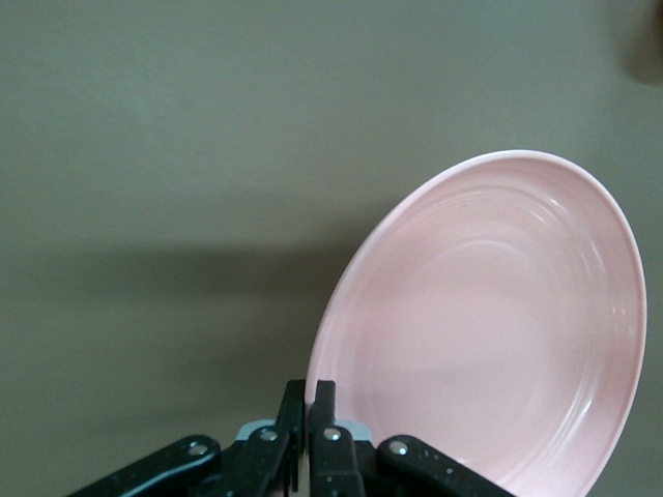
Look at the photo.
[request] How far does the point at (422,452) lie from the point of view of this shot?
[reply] 107 mm
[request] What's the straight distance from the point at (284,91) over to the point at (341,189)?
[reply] 69 mm
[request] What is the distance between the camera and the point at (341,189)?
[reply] 261 mm
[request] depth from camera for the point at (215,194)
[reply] 237 mm
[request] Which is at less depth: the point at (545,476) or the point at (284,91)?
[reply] the point at (545,476)
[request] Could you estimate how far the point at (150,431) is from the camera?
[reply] 247 mm
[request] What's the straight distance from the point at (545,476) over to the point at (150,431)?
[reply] 227 mm
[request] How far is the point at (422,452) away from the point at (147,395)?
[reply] 197 mm
